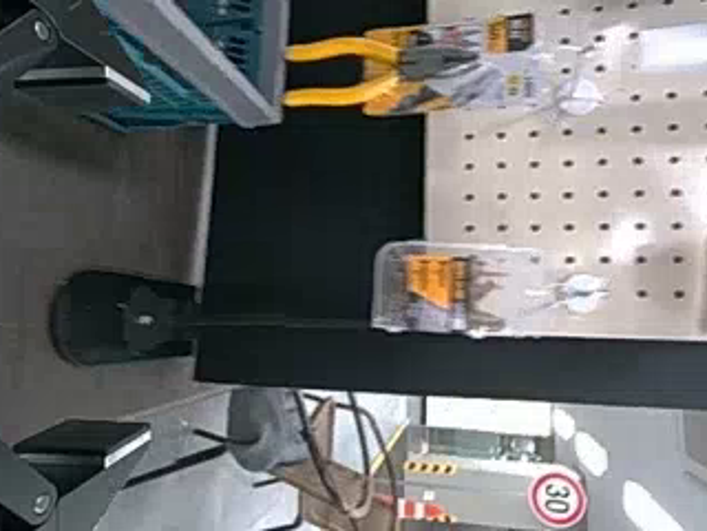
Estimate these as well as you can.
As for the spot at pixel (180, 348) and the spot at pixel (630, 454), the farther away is the spot at pixel (630, 454).
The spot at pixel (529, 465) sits 3.38 m from the camera.
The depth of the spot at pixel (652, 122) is 0.41 m.
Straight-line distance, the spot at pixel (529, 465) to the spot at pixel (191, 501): 2.47 m.
